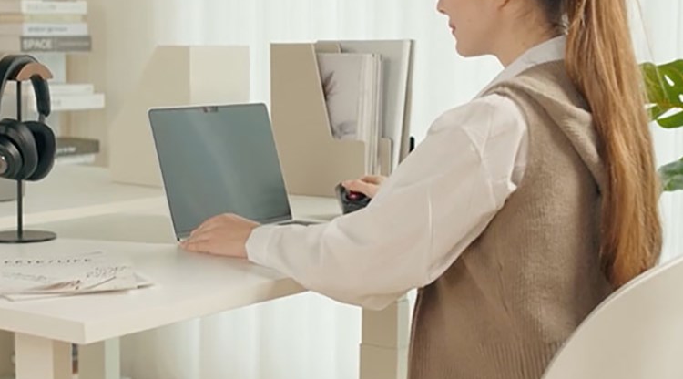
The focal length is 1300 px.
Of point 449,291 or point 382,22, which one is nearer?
point 449,291

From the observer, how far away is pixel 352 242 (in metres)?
1.72

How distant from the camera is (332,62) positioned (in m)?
2.61

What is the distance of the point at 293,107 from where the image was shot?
265 cm

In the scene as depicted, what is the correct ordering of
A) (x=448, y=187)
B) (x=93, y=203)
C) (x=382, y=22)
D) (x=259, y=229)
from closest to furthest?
1. (x=448, y=187)
2. (x=259, y=229)
3. (x=93, y=203)
4. (x=382, y=22)

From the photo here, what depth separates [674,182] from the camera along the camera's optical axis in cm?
249

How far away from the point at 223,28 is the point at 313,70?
1444mm

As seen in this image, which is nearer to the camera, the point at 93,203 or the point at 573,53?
the point at 573,53

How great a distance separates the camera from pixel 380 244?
1692mm

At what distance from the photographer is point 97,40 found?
433 cm

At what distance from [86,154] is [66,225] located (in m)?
1.71

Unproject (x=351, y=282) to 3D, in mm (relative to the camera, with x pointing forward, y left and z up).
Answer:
(1741, -13, -125)

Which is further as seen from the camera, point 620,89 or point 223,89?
point 223,89

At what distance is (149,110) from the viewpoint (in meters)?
2.08

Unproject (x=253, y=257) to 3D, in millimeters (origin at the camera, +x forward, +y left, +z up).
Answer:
(1911, 129, -100)

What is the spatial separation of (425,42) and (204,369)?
50.5 inches

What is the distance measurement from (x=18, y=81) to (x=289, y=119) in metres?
0.66

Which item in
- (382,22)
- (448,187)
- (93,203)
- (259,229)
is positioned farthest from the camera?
(382,22)

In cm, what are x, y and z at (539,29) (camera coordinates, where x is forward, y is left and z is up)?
(180, -28, 22)

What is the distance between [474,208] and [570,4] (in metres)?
0.34

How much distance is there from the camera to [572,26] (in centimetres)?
173

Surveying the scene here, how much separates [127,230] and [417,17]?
149 centimetres

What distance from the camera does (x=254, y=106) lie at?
2.33m
